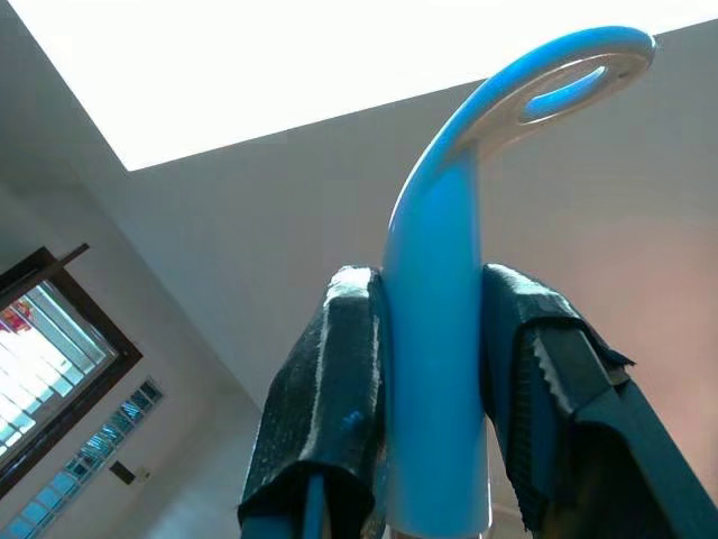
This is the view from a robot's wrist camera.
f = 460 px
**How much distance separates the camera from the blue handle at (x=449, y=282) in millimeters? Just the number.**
82

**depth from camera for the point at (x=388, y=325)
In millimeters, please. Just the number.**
71

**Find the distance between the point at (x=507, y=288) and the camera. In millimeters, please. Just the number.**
72

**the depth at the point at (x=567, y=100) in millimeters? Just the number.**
90

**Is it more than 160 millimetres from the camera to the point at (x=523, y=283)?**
No.

